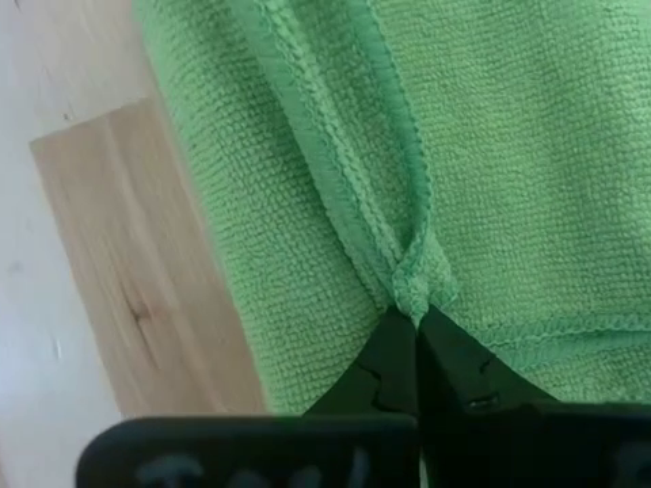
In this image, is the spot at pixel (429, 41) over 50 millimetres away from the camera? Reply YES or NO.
YES
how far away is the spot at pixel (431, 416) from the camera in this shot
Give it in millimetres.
79 millimetres
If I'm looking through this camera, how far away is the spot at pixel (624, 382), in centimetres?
10.8 centimetres
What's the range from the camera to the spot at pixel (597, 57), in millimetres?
106 millimetres
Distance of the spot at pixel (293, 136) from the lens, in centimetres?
10.9 centimetres
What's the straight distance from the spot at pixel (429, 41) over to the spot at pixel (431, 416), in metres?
0.093 metres
